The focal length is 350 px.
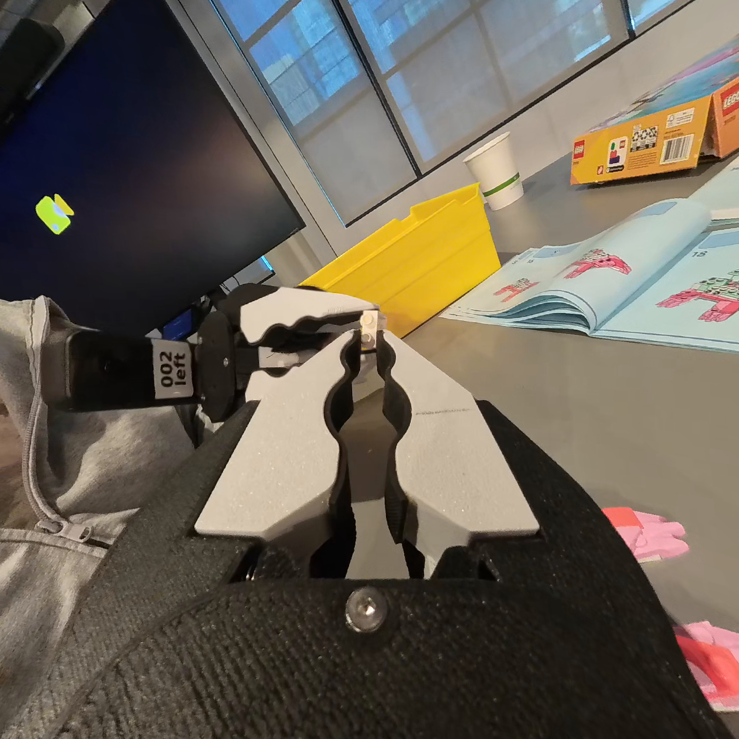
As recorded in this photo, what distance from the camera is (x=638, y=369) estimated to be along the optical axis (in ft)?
0.648

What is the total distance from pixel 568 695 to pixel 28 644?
10.20 inches

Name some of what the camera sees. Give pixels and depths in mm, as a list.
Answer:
- monitor (110, 173): 1479 mm
- yellow bin (418, 259): 390 mm
- lego box (640, 146): 388 mm
- paper cup (495, 171): 627 mm
- grey table (586, 423): 188 mm
- open instruction booklet (654, 291): 239 mm

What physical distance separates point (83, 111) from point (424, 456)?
6.639 feet

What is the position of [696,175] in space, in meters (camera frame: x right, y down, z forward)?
(0.322, -0.192, 0.343)

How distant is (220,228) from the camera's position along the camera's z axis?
1555mm

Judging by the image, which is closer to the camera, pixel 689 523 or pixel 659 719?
pixel 659 719

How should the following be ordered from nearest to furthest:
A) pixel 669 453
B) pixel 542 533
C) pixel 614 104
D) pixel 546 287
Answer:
pixel 542 533
pixel 669 453
pixel 546 287
pixel 614 104

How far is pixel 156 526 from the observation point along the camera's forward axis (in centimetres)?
6.6

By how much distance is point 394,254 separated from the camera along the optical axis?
379 mm

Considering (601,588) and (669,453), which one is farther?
(669,453)

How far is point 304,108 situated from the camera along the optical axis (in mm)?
2604

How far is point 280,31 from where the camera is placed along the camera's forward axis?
2.404 meters

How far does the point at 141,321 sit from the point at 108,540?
6.205ft

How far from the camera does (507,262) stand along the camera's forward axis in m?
0.434

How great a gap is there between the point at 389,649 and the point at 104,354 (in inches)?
8.48

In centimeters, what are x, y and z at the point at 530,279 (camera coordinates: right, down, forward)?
(16.2, -9.1, 35.2)

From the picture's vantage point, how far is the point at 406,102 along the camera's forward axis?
2.540m
